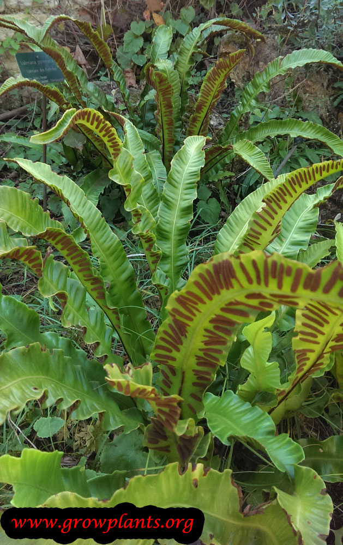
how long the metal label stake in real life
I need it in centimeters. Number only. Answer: 31.5
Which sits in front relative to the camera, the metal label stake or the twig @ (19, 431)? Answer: twig
